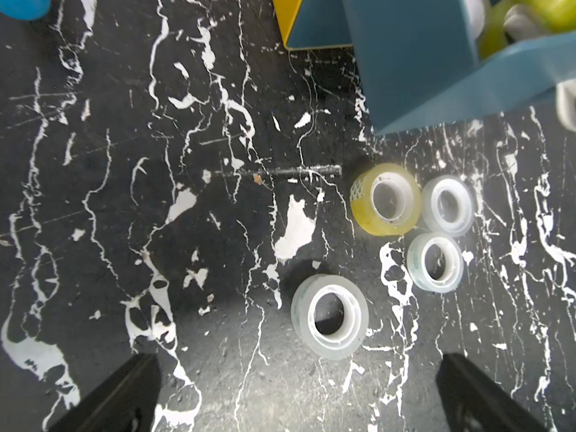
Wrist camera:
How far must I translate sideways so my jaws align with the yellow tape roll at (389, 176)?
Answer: right 6.3 cm
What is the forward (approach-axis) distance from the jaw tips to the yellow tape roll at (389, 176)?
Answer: 13.8 cm
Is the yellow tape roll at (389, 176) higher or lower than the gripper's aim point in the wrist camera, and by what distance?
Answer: up 0.5 cm
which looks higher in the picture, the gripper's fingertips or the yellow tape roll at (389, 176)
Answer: the yellow tape roll at (389, 176)
